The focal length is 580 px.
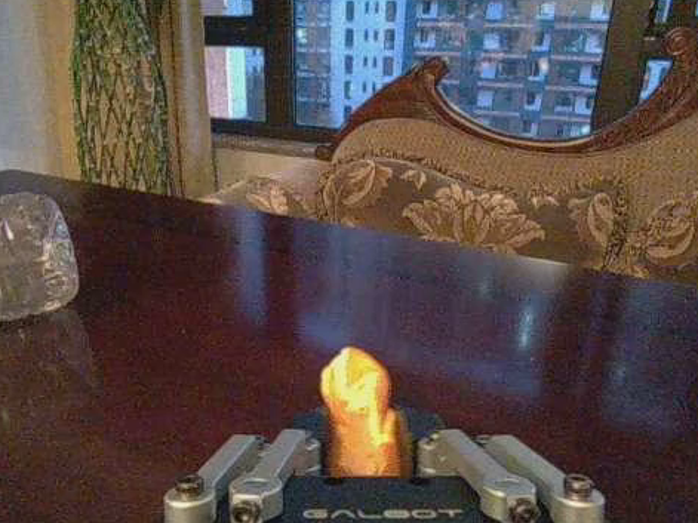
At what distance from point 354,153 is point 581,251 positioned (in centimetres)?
61.2

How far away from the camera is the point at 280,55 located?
7.477 feet

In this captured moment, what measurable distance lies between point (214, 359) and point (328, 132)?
2.099m

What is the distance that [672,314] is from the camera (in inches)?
12.55

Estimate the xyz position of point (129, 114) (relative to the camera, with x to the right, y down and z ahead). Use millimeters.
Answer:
(-637, -427, 1688)

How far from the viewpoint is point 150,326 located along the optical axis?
0.291m

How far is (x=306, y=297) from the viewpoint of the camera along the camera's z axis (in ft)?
1.081

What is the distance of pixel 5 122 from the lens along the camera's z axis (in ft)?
6.679

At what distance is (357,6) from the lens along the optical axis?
2119mm

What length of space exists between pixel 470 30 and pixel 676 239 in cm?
120.2

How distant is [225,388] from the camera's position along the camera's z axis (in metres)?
0.241

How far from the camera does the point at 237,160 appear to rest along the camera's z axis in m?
2.432

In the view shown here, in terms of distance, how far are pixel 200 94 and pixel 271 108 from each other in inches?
11.30

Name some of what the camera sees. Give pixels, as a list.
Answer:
- orange scrap (359, 414)

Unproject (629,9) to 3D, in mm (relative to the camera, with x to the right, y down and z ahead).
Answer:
(845, -760, 1797)

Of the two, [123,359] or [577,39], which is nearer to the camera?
[123,359]

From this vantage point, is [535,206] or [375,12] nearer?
[535,206]

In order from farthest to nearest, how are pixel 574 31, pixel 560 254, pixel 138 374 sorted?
pixel 574 31, pixel 560 254, pixel 138 374
